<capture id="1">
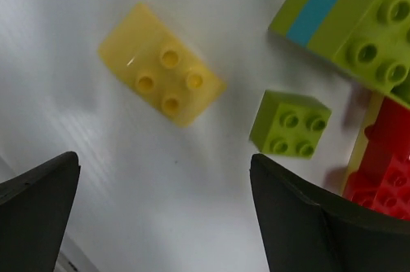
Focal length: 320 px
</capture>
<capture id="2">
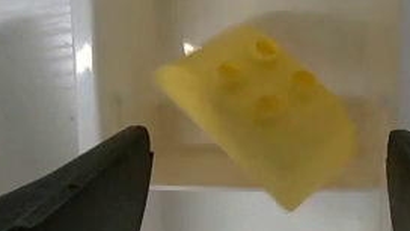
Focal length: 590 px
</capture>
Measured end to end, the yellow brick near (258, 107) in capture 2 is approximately two inches.
